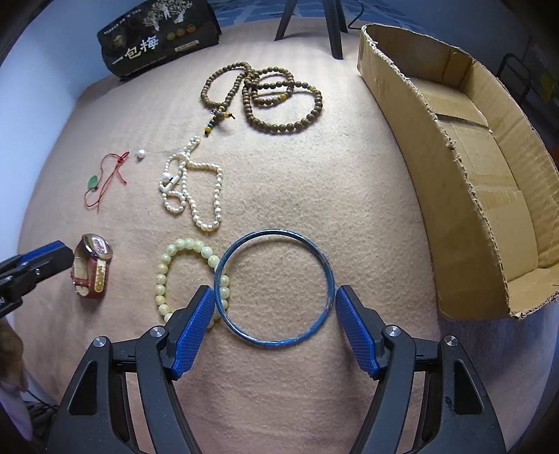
### How far off is the surface at (339, 111) from the surface at (322, 360)?
(A) 10.4 cm (B) 34.6 cm (C) 19.0 cm
C

### need distance the surface at (132, 238) to the surface at (253, 191)
(A) 2.9 cm (B) 1.5 cm (C) 10.9 cm (D) 5.6 cm
C

### How far off is the surface at (374, 368) from whoever took this picture?
(A) 4.1 cm (B) 6.0 cm (C) 2.8 cm
B

### how far past the surface at (315, 264) is the surface at (339, 111), depth-wise
(A) 6.9 cm (B) 1.0 cm (C) 3.7 cm (D) 1.9 cm
C

